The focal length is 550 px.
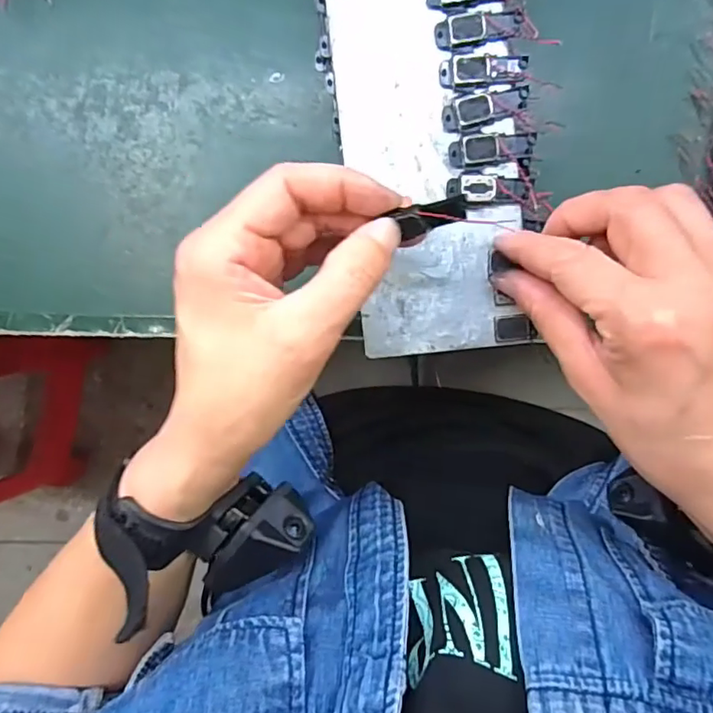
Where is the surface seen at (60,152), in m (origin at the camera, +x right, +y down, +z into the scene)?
(-0.171, -0.119, 0.327)

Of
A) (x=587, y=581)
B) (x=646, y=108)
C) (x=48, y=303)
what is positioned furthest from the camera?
(x=48, y=303)

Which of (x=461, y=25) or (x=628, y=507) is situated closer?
(x=461, y=25)

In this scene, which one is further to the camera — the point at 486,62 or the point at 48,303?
the point at 48,303

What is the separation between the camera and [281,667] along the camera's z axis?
210 mm

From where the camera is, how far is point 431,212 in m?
0.212

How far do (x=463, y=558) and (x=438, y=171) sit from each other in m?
0.180

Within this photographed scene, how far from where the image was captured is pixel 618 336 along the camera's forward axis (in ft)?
0.650

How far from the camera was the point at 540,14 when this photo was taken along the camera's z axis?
300 mm

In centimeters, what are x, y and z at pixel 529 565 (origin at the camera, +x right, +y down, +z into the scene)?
(7.6, 9.1, 24.2)

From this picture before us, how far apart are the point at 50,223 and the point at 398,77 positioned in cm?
22.4

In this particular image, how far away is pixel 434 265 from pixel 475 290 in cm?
2.3

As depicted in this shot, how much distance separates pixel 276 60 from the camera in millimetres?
311

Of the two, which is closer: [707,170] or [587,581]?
[587,581]

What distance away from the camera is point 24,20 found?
0.316m

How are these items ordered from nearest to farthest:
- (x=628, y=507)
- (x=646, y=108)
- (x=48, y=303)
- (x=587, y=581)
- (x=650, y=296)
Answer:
(x=650, y=296), (x=587, y=581), (x=628, y=507), (x=646, y=108), (x=48, y=303)

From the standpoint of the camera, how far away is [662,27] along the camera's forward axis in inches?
11.67

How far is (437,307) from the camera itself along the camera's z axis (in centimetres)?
26.7

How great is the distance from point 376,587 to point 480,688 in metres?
0.058

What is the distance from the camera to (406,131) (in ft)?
0.843

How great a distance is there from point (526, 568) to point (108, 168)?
310 millimetres

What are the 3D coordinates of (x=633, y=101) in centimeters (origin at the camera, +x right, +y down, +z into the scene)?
(15.7, -14.4, 30.3)

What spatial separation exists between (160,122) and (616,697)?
348 millimetres
